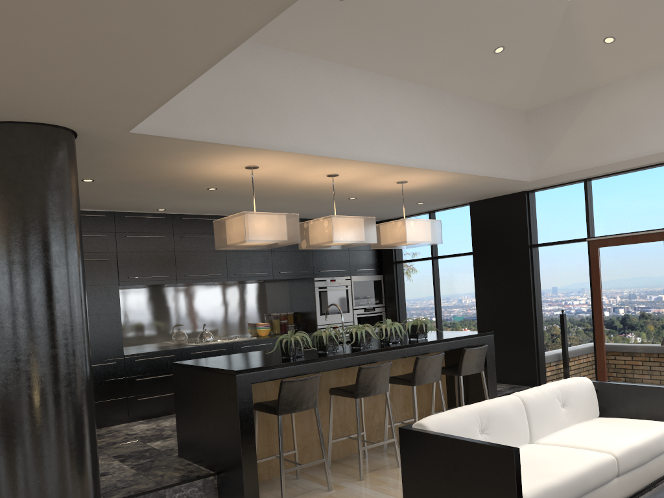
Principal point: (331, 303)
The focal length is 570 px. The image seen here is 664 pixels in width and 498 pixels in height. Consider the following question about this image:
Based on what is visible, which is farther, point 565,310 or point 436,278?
point 436,278

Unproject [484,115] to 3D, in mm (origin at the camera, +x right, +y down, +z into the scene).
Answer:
(1637, -2032, 6161)

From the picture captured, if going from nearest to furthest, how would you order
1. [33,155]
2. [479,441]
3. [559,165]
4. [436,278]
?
[479,441] → [33,155] → [559,165] → [436,278]

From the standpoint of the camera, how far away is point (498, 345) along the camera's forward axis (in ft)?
25.4

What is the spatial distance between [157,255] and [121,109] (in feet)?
12.7

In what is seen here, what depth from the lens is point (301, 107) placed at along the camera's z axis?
466 centimetres

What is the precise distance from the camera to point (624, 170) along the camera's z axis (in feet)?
20.9

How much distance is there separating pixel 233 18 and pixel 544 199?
226 inches

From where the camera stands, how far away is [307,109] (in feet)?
15.4

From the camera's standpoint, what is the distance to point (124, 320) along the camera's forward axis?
7465mm

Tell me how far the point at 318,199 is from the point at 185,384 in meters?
2.99

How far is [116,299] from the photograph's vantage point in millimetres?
6733

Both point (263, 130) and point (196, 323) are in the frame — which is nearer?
point (263, 130)

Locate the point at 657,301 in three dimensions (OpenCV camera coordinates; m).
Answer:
(3.50, -0.03, 6.16)

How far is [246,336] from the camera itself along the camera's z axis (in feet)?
26.4

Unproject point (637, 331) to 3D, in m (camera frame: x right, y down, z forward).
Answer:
(3.38, 0.30, 6.33)

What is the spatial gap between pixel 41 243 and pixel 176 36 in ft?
5.49

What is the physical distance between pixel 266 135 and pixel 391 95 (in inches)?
58.7

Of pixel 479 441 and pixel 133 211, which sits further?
pixel 133 211

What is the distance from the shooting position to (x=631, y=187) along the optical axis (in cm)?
637

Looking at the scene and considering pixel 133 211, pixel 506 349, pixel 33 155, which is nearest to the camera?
pixel 33 155

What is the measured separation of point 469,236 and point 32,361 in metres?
6.15

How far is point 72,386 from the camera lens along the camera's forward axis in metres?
3.56
